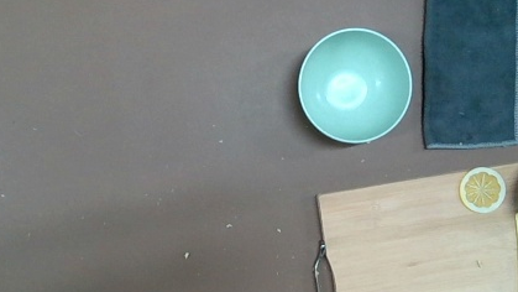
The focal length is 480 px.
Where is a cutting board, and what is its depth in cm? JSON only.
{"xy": [424, 265], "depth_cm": 60.5}
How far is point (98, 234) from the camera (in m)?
0.611
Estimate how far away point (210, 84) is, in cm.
60.4
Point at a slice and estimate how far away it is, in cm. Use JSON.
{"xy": [482, 187], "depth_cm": 60.4}
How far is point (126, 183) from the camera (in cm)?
60.8
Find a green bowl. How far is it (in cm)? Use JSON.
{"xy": [356, 79], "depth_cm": 59.4}
